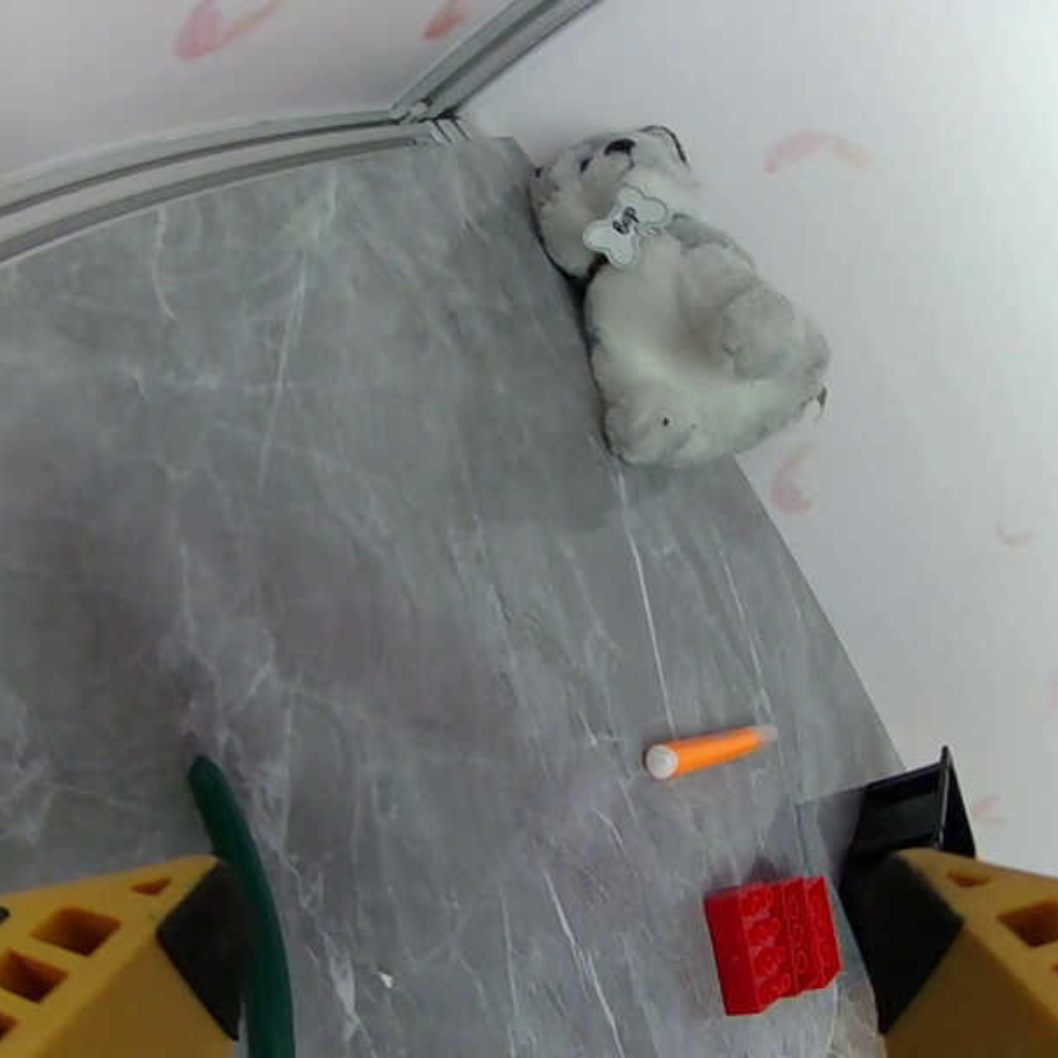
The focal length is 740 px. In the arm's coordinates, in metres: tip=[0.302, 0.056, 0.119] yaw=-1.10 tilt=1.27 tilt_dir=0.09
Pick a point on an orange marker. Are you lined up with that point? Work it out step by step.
Orange marker: pixel (686, 754)
Spot straight below the gripper: (221, 910)
Offset right in the image ≈ 0.202 m
Offset up in the image ≈ 0.096 m
Image right, in the arm's axes = (cos(yaw), sin(yaw)) = (cos(-1.10), sin(-1.10)) = (0.454, -0.891)
Image up, in the arm's axes = (-sin(yaw), cos(yaw)) = (0.891, 0.454)
Move = offset right × image right + offset up × image up = 0.202 × (0.454, -0.891) + 0.096 × (0.891, 0.454) = (0.177, -0.136) m
Goal = tip + move = (0.302, 0.056) + (0.177, -0.136) = (0.479, -0.080) m
Length of the move = √(0.177² + (-0.136)²) = 0.223 m
Lined up (within 0.02 m)? 0.223 ≥ 0.02, so no
